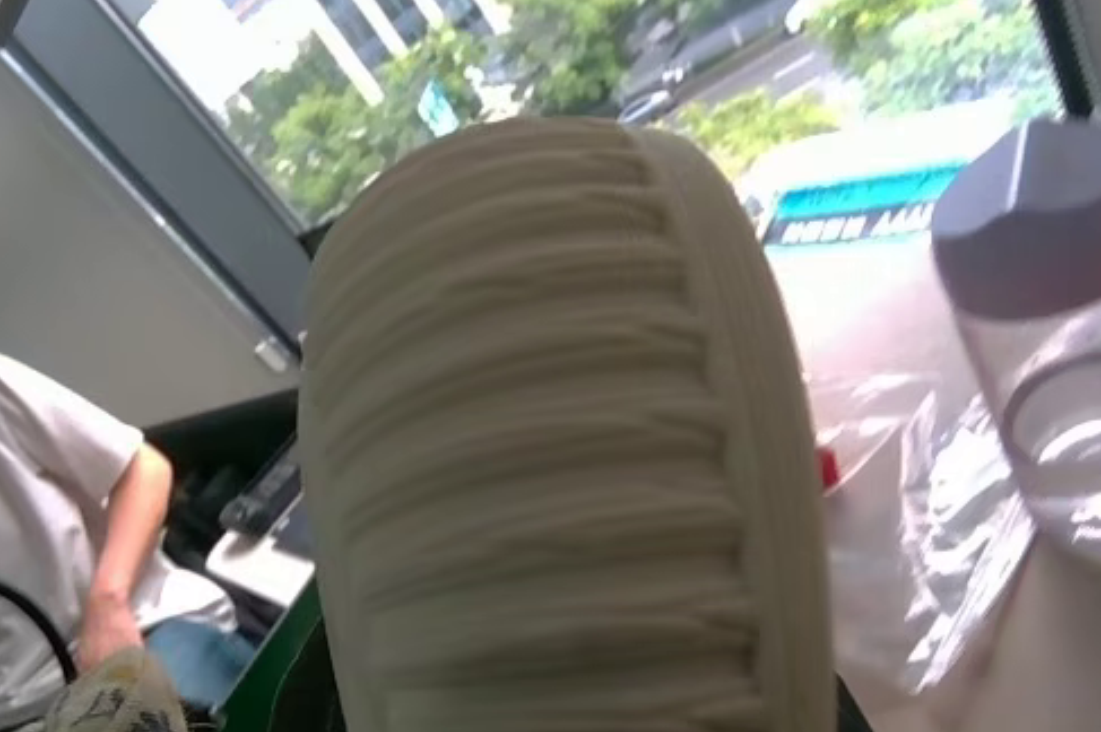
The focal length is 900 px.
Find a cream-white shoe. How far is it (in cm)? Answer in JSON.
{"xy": [564, 491], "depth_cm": 6.9}
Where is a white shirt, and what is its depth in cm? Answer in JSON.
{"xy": [1, 464], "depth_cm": 104.1}
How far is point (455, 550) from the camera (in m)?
0.071
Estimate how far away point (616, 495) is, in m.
0.069
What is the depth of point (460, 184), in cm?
7.3
